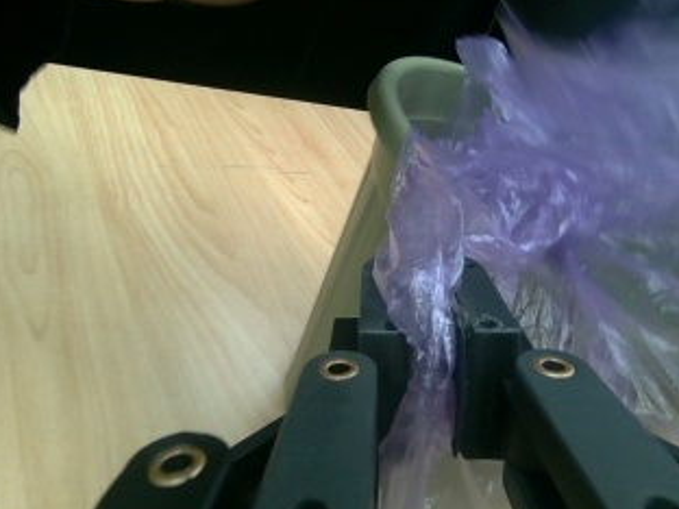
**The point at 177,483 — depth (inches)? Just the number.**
2.2

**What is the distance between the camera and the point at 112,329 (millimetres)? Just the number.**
289

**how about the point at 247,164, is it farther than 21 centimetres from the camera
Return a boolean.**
True

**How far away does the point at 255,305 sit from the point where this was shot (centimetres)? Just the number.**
34.4

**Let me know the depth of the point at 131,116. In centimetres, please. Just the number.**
45.7

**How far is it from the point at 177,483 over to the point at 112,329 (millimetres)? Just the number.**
261

